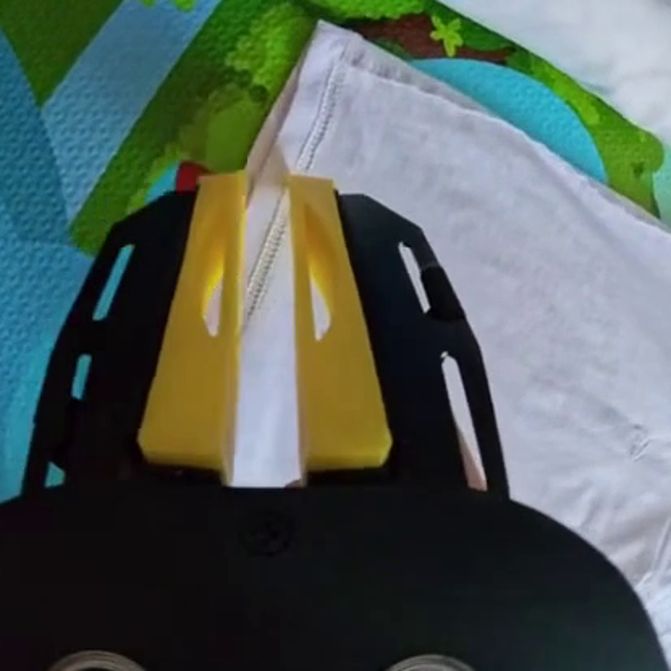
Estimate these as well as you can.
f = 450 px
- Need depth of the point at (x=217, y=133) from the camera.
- 21.6 centimeters.
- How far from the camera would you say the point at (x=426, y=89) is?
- 22.8 centimeters.
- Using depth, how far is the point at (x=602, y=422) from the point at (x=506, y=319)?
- 12.0 centimeters.
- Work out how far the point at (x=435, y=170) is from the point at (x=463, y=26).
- 9.8 centimeters.
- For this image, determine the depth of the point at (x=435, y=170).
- 23.9 centimeters.
